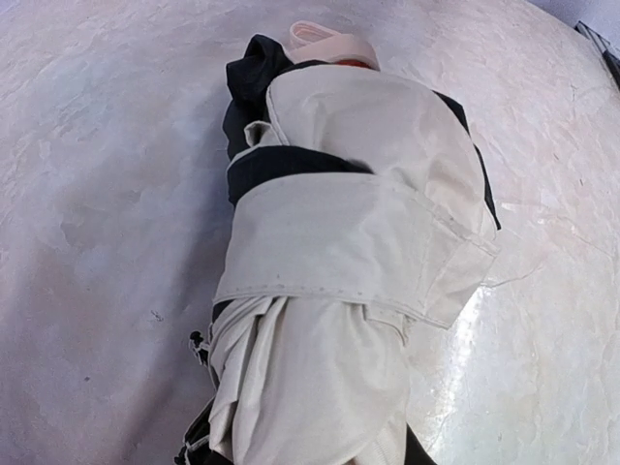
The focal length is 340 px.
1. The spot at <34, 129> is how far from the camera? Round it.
15 cm
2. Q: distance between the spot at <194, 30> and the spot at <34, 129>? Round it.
12 cm
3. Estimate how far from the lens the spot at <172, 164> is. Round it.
14 cm
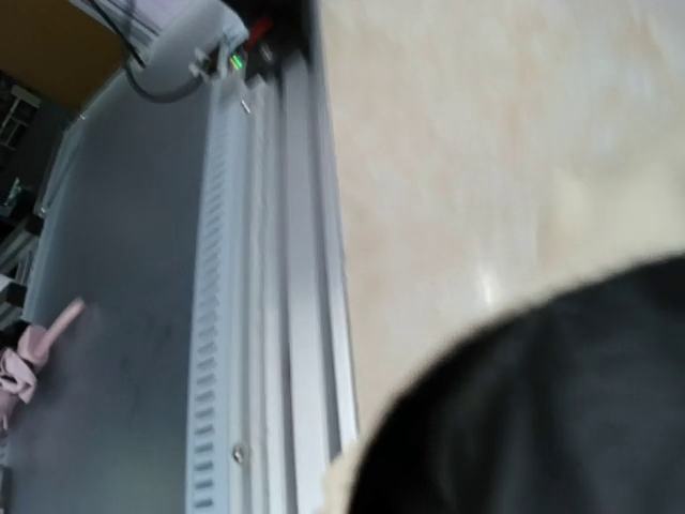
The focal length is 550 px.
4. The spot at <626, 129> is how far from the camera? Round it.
21 cm
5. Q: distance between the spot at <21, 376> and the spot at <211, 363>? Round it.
31 cm
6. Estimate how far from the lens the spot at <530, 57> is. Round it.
26 cm
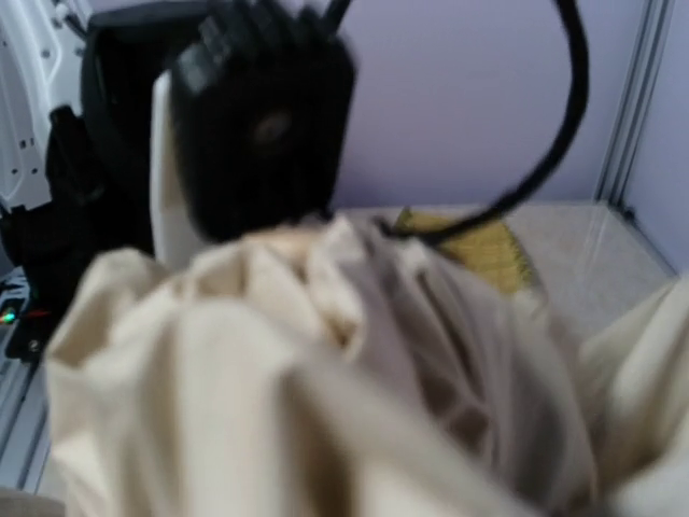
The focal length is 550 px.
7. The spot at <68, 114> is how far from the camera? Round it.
26 cm
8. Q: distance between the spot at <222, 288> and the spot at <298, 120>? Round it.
4 cm
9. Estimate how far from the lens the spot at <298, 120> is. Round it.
12 cm
